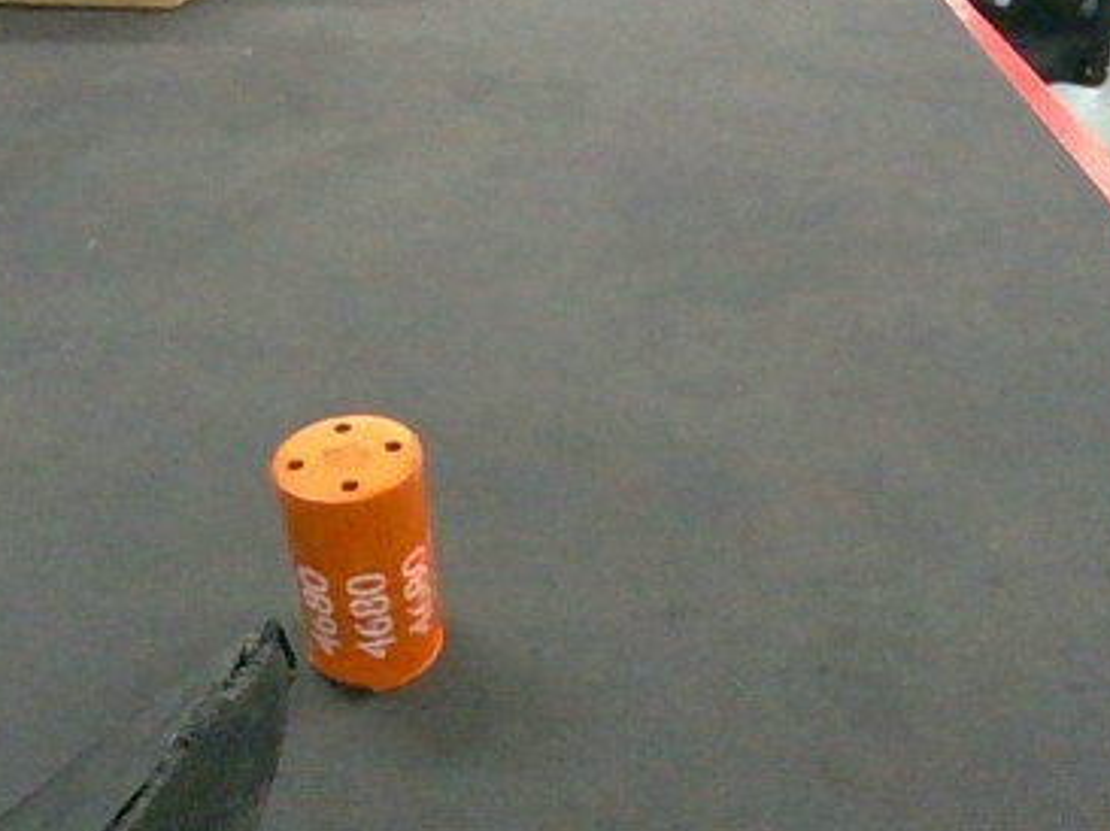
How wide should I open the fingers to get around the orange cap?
Measured across, the orange cap comes to 4.2 cm.
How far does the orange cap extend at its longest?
The physical length of the orange cap comes to roughly 8.9 cm.
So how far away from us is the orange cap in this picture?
The image puts the orange cap at a depth of 36.2 cm.
